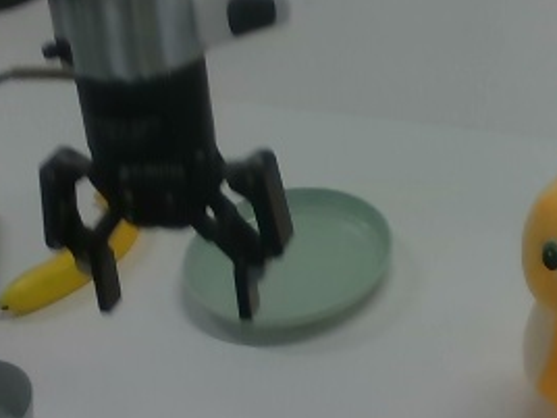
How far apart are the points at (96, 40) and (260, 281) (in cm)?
18.3
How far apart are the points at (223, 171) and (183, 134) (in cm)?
3.8
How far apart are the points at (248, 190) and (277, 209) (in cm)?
2.5
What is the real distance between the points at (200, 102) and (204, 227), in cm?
7.5
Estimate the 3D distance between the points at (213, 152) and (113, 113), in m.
0.067
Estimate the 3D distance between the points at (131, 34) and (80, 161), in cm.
12.0
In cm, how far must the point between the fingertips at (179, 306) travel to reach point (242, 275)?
5.8
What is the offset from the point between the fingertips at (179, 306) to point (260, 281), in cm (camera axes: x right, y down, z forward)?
5.1, -1.8, -2.7
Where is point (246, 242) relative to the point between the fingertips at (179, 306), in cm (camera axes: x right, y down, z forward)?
4.3, -4.2, -3.8
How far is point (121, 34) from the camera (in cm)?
66.4
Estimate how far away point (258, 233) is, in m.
0.731
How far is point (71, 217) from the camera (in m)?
0.785
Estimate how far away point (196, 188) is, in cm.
73.0
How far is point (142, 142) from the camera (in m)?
0.697
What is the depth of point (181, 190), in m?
0.729
